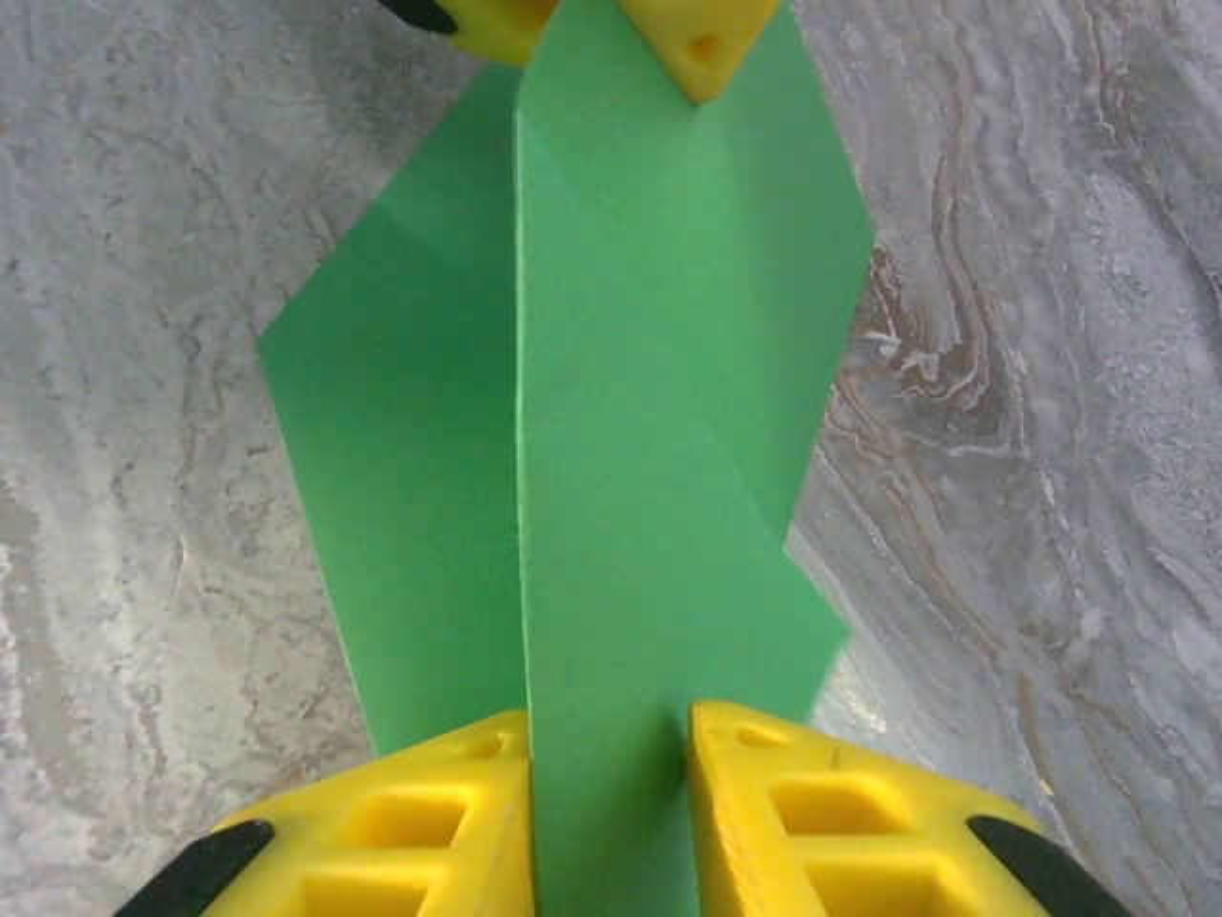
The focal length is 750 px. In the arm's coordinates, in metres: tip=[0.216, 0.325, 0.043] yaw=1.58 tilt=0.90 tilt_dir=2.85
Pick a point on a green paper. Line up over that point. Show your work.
Green paper: at (548, 377)
Going straight down, the gripper lands at: (622, 741)
Gap right in the image ≈ -0.017 m
Gap up in the image ≈ 0.036 m
Image right, in the arm's axes = (cos(yaw), sin(yaw)) = (cos(1.58), sin(1.58)) = (-0.009, 1.000)
Image up, in the arm's axes = (-sin(yaw), cos(yaw)) = (-1.000, -0.009)
Move = gap right * image right + gap up * image up = -0.017 * (-0.009, 1.000) + 0.036 * (-1.000, -0.009) = (-0.036, -0.017) m
Target = tip + move = (0.216, 0.325) + (-0.036, -0.017) = (0.180, 0.308) m
Distance to move = sqrt((-0.036)^2 + (-0.017)^2) = 0.040 m
Lined up to begin with (within 0.02 m)? 0.040 >= 0.02, so no
